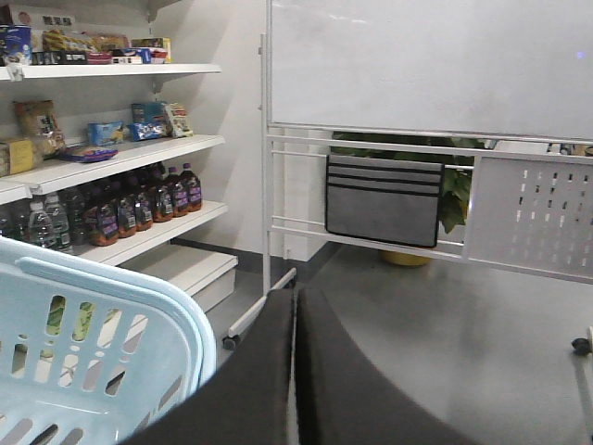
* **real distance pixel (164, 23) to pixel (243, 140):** 2.1 feet.
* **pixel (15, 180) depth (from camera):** 4.1 feet.
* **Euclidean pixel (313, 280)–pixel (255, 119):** 2.7 feet.
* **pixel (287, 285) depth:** 7.0 feet.
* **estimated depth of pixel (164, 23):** 6.8 feet.
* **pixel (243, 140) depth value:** 7.1 feet.
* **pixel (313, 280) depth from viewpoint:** 7.4 feet.
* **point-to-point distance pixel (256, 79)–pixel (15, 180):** 3.6 feet.
